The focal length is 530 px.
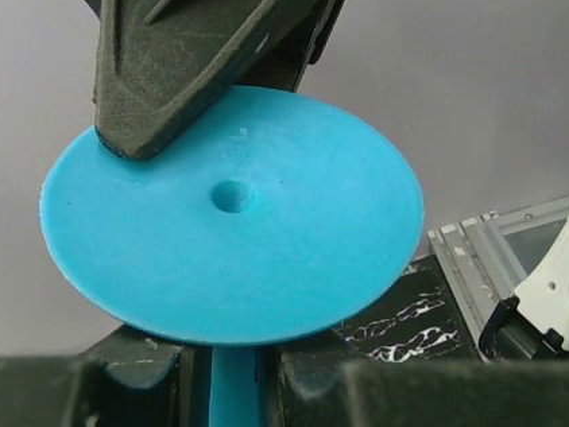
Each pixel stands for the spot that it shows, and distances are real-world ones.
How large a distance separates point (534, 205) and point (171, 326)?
0.749 meters

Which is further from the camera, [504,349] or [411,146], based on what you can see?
[411,146]

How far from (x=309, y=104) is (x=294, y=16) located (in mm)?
27

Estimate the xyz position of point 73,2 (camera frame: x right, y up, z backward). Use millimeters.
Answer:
(-213, 214, -511)

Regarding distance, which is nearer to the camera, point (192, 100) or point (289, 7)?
point (192, 100)

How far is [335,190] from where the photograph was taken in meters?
0.112

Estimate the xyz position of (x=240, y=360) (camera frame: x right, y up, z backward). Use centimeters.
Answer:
(-0.9, -2.8, -10.2)

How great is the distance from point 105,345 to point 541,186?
74.5cm

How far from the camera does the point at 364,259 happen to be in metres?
0.099

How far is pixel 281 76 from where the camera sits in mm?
170

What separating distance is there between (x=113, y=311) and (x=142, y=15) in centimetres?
7.0

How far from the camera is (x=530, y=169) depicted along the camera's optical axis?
71.0 centimetres

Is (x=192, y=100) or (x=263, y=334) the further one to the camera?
(x=192, y=100)

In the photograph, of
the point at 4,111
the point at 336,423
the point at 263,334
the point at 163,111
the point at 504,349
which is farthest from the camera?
the point at 4,111

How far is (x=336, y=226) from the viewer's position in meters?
0.104

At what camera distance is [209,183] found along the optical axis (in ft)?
0.356

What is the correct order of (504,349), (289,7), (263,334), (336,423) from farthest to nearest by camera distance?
(504,349) > (289,7) > (263,334) > (336,423)

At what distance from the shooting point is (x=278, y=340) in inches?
3.40

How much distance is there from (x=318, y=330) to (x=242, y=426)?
3.2cm

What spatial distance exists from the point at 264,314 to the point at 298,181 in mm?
34

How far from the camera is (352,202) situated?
109 millimetres

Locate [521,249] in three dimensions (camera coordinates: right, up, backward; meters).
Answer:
(0.302, -0.047, -0.703)

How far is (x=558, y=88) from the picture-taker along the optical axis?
2.102 ft
